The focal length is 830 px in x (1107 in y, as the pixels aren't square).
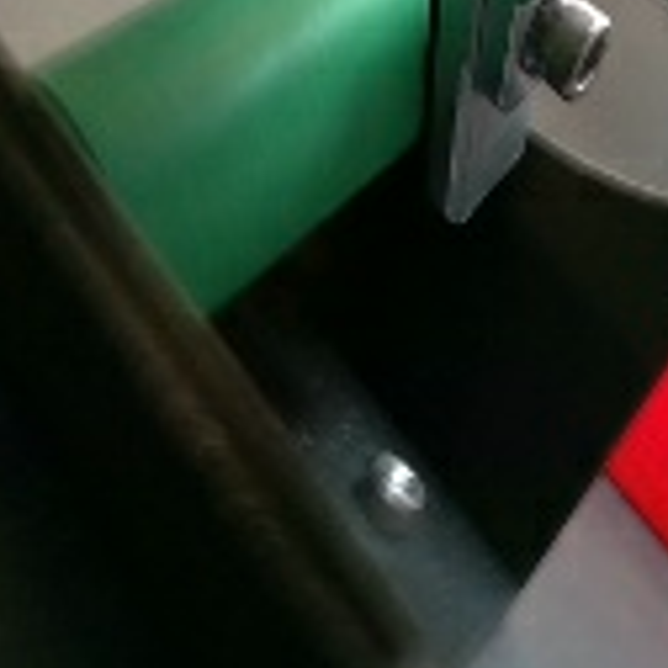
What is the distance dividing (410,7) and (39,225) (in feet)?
0.213

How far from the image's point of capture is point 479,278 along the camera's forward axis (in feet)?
0.512

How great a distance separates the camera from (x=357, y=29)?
112 millimetres

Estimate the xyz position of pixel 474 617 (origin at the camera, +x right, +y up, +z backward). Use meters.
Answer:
(0.023, -0.035, -0.140)

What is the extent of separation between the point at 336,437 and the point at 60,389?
0.215ft

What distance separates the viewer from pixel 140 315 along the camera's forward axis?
6.8 cm

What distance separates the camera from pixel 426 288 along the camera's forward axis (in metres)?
0.161

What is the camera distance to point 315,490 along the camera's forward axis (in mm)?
64

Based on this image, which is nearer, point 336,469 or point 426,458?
point 336,469

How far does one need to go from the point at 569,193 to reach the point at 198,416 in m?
0.100

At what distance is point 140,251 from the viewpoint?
71mm

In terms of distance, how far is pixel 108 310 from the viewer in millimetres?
69

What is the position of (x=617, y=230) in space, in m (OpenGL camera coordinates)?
(0.050, 0.014, -0.144)

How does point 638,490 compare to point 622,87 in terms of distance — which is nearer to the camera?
point 638,490

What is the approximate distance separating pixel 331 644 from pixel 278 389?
86 mm

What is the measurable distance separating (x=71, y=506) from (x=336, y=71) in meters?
0.054

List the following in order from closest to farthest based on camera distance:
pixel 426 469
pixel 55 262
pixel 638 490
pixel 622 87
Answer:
pixel 55 262 < pixel 426 469 < pixel 638 490 < pixel 622 87

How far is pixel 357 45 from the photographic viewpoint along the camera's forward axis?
112mm

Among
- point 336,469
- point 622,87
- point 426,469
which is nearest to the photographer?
point 336,469

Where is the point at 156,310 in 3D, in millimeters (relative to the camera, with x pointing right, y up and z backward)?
(-15, 2, -69)

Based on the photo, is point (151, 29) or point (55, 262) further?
point (151, 29)

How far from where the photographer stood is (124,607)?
102 millimetres
